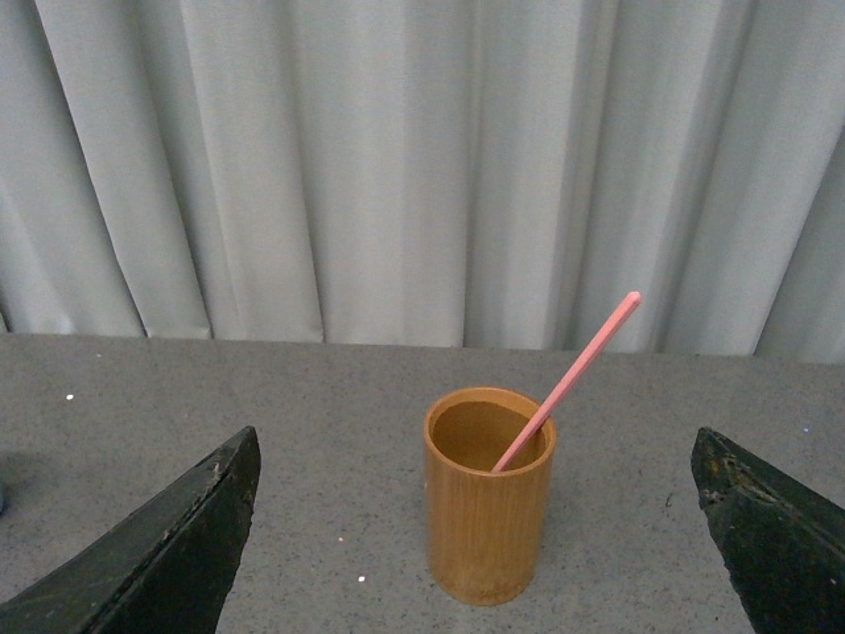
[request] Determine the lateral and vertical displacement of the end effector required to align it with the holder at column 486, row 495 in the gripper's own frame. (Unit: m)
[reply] Right by 0.028 m, down by 0.169 m.
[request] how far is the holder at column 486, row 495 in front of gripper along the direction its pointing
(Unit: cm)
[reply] 13.7 cm.
